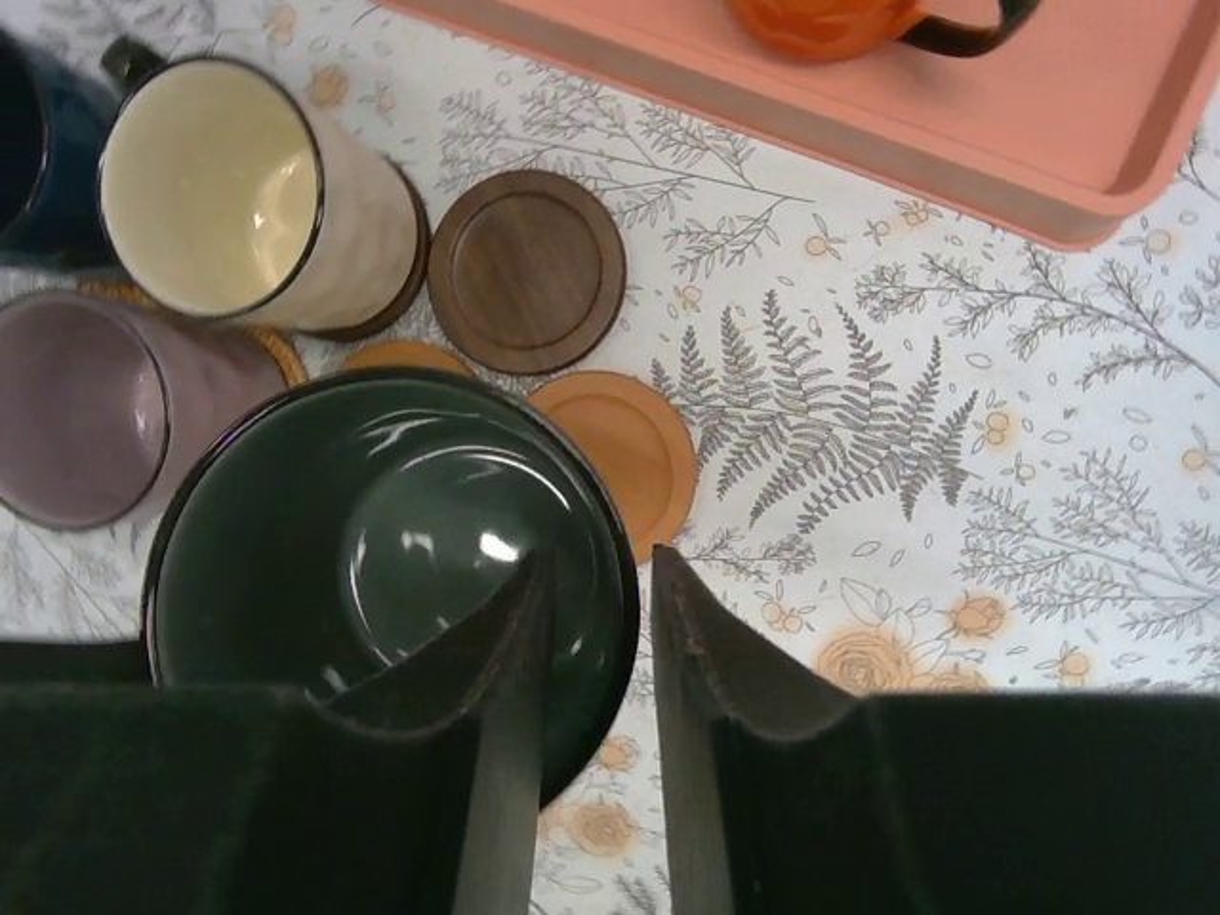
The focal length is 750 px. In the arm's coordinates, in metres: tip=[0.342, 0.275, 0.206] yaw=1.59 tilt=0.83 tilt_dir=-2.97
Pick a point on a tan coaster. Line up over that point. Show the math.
Tan coaster: pixel (620, 448)
Spot straight below the gripper: (603, 562)
Gap right in the image ~ -0.024 m, ignoring height (the point only appears right of the landing spot because of the viewpoint)
Gap up in the image ~ 0.017 m
Image right, in the arm's axes = (cos(yaw), sin(yaw)) = (cos(1.59), sin(1.59)) = (-0.019, 1.000)
Image up, in the arm's axes = (-sin(yaw), cos(yaw)) = (-1.000, -0.019)
Move = gap right * image right + gap up * image up = -0.024 * (-0.019, 1.000) + 0.017 * (-1.000, -0.019) = (-0.017, -0.024) m
Goal = tip + move = (0.342, 0.275) + (-0.017, -0.024) = (0.325, 0.251) m
Distance to move = sqrt((-0.017)**2 + (-0.024)**2) = 0.029 m
Lined up before moving (within 0.02 m)? 0.029 >= 0.02, so no
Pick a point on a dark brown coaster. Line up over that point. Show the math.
Dark brown coaster: pixel (528, 271)
Spot straight below the gripper: (603, 562)
Gap right in the image ~ -0.065 m
Gap up in the image ~ 0.095 m
Image right, in the arm's axes = (cos(yaw), sin(yaw)) = (cos(1.59), sin(1.59)) = (-0.019, 1.000)
Image up, in the arm's axes = (-sin(yaw), cos(yaw)) = (-1.000, -0.019)
Move = gap right * image right + gap up * image up = -0.065 * (-0.019, 1.000) + 0.095 * (-1.000, -0.019) = (-0.094, -0.067) m
Goal = tip + move = (0.342, 0.275) + (-0.094, -0.067) = (0.248, 0.208) m
Distance to move = sqrt((-0.094)**2 + (-0.067)**2) = 0.115 m
Lined up before moving (within 0.02 m)? 0.115 >= 0.02, so no
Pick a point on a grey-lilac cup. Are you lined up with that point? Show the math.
Grey-lilac cup: pixel (86, 410)
Spot straight below the gripper: (603, 562)
Gap right in the image ~ -0.254 m
Gap up in the image ~ 0.034 m
Image right, in the arm's axes = (cos(yaw), sin(yaw)) = (cos(1.59), sin(1.59)) = (-0.019, 1.000)
Image up, in the arm's axes = (-sin(yaw), cos(yaw)) = (-1.000, -0.019)
Move = gap right * image right + gap up * image up = -0.254 * (-0.019, 1.000) + 0.034 * (-1.000, -0.019) = (-0.029, -0.255) m
Goal = tip + move = (0.342, 0.275) + (-0.029, -0.255) = (0.313, 0.020) m
Distance to move = sqrt((-0.029)**2 + (-0.255)**2) = 0.257 m
Lined up (within 0.02 m)? 0.257 >= 0.02, so no
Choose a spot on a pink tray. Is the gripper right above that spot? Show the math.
Pink tray: pixel (1068, 134)
Spot straight below the gripper: (603, 562)
Gap right in the image ~ 0.152 m
Gap up in the image ~ 0.141 m
Image right, in the arm's axes = (cos(yaw), sin(yaw)) = (cos(1.59), sin(1.59)) = (-0.019, 1.000)
Image up, in the arm's axes = (-sin(yaw), cos(yaw)) = (-1.000, -0.019)
Move = gap right * image right + gap up * image up = 0.152 * (-0.019, 1.000) + 0.141 * (-1.000, -0.019) = (-0.144, 0.149) m
Goal = tip + move = (0.342, 0.275) + (-0.144, 0.149) = (0.198, 0.424) m
Distance to move = sqrt((-0.144)**2 + 0.149**2) = 0.207 m
Lined up (within 0.02 m)? 0.207 >= 0.02, so no
